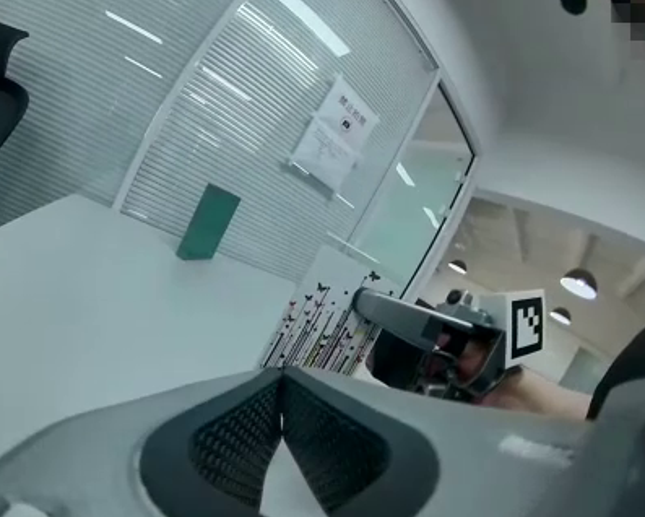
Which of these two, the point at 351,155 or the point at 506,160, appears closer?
the point at 351,155

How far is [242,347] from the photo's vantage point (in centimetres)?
48.9

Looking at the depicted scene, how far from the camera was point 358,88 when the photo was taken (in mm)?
1101

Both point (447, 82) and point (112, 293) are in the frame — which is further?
point (447, 82)

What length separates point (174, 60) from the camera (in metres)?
0.631

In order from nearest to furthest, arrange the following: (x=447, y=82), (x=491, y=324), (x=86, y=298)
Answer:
(x=491, y=324) → (x=86, y=298) → (x=447, y=82)

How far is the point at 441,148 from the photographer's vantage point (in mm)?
1713

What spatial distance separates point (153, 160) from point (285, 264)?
0.760 metres

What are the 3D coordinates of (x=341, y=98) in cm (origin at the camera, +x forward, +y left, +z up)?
(106.0, -11.2, 77.1)

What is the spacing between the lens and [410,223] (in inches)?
69.19

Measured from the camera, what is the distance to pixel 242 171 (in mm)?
939

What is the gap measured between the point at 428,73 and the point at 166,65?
154.4 centimetres

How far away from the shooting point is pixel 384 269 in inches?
69.42

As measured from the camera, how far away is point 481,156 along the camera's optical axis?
6.610ft

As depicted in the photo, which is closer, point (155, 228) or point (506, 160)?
point (155, 228)

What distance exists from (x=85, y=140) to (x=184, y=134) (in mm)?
369

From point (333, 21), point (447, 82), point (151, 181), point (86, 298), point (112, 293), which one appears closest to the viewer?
point (86, 298)

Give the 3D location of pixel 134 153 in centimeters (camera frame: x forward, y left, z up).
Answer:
(67.9, 66.7, 37.8)

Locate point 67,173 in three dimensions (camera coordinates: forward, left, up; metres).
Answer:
(0.560, 0.888, 0.298)

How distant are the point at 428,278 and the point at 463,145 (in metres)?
1.192

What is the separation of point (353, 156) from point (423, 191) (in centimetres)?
77.3

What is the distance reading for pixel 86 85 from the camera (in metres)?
0.492

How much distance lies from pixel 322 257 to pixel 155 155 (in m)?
0.872
